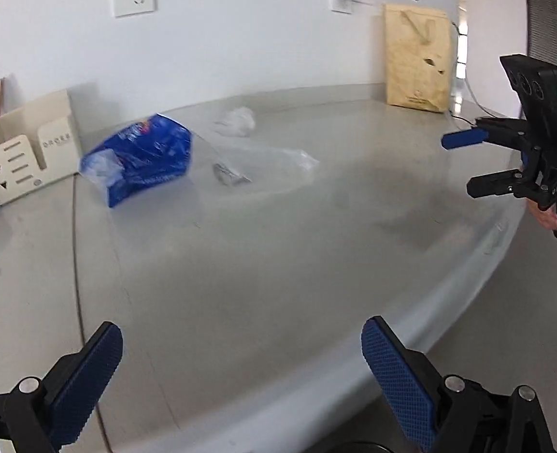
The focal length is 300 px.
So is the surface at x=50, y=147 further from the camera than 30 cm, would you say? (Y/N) Y
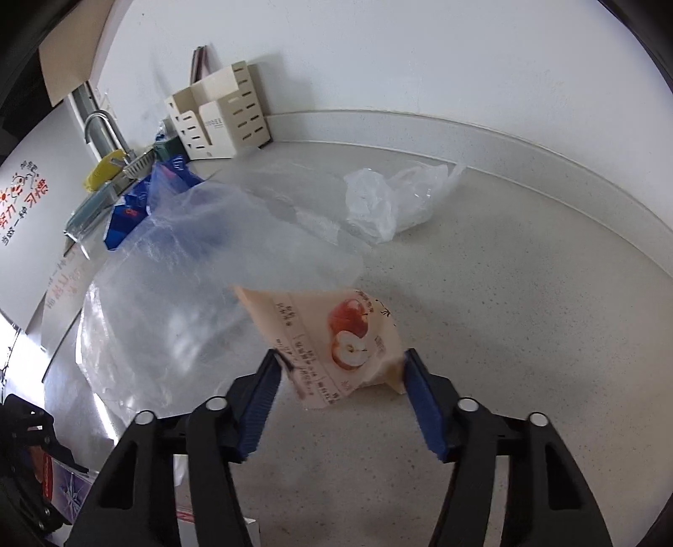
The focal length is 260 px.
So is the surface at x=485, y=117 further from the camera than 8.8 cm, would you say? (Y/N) Y
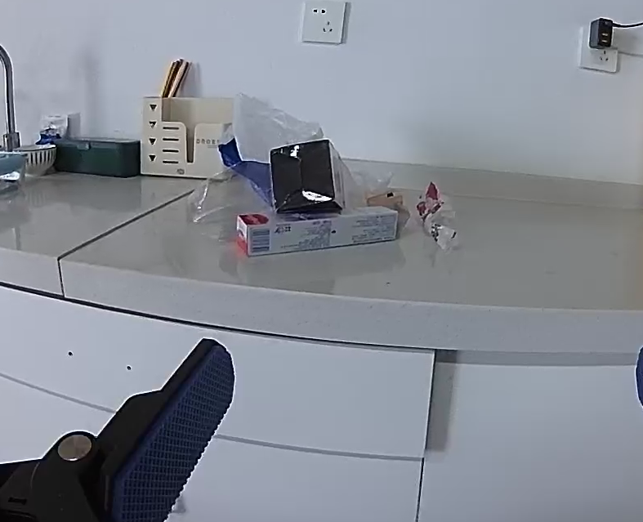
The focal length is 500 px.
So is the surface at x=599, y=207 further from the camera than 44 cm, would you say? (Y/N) Y
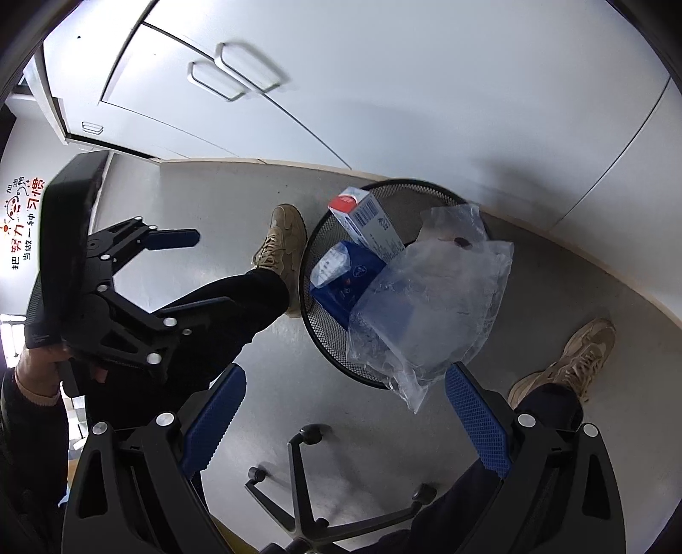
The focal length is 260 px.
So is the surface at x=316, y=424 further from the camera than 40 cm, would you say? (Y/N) Y
